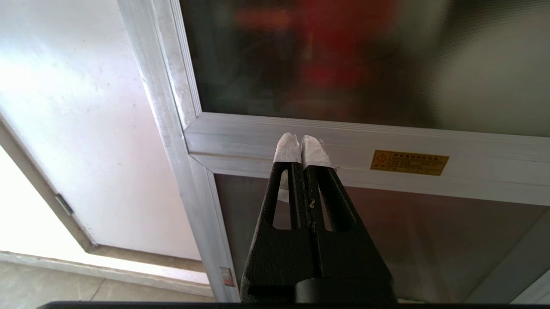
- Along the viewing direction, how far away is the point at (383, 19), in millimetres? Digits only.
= 264
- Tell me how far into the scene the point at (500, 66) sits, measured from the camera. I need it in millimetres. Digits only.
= 271
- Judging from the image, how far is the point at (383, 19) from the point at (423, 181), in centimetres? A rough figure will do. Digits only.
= 21
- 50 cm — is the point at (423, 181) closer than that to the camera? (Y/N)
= Y
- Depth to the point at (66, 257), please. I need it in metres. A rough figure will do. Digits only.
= 1.19
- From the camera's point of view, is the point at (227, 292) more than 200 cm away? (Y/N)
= N
